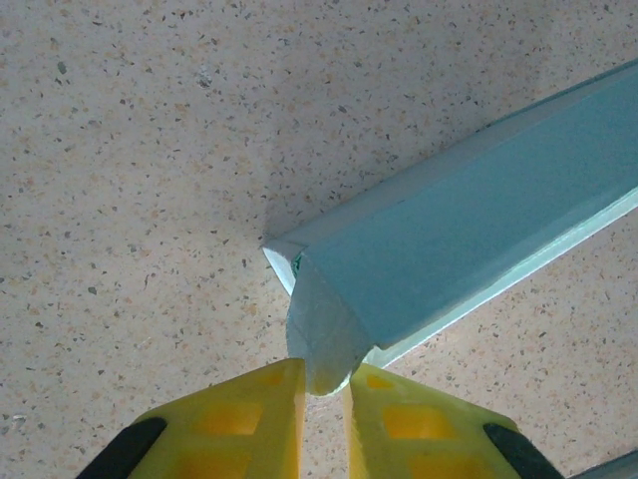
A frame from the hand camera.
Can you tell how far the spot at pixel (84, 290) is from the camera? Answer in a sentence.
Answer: Measured from the camera, the spot at pixel (84, 290) is 18.4 centimetres away.
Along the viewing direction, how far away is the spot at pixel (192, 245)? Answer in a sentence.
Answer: The spot at pixel (192, 245) has a depth from the camera of 19.5 centimetres.
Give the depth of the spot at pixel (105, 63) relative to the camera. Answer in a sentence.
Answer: The spot at pixel (105, 63) appears at a camera distance of 18.3 centimetres.
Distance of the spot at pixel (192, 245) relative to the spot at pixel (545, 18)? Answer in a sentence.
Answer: A straight line from the spot at pixel (545, 18) to the spot at pixel (192, 245) would be 24.8 centimetres long.
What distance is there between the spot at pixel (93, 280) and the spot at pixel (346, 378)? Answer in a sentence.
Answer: Going straight from the spot at pixel (93, 280) to the spot at pixel (346, 378) covers 14.9 centimetres.
